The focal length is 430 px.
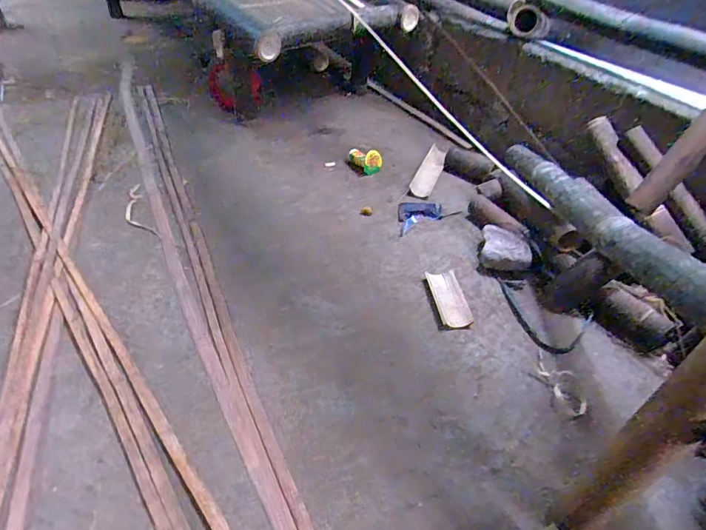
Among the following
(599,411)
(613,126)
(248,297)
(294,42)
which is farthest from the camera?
(294,42)

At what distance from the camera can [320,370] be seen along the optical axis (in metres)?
0.848

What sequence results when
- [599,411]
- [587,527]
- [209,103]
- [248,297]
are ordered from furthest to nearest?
[209,103]
[248,297]
[599,411]
[587,527]

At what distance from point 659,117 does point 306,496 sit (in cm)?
108.5

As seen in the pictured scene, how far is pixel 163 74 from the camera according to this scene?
1632 millimetres

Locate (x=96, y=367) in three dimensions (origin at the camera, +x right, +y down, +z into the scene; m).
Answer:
(-0.473, 0.189, 0.797)

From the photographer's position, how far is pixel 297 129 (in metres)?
1.550

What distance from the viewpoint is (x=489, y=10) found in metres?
1.500

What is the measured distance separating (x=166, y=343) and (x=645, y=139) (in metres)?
1.170

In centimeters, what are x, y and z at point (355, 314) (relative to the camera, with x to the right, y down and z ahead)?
(0.6, 11.3, 97.5)

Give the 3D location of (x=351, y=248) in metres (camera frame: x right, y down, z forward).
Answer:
(-0.003, -0.045, 1.176)

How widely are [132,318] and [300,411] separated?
0.412m

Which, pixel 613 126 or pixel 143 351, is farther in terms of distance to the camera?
pixel 613 126

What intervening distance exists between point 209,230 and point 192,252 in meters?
0.097

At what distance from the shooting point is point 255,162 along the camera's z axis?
153.7 cm

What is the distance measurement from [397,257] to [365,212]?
0.167m

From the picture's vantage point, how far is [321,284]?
1.059 meters

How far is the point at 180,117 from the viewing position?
1.610m

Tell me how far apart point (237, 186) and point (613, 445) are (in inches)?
44.54

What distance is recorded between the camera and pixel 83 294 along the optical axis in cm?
93.1

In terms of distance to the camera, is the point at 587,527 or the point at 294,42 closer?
the point at 587,527

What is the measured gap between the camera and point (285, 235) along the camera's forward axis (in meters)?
1.196

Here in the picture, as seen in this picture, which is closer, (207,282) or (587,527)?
(587,527)
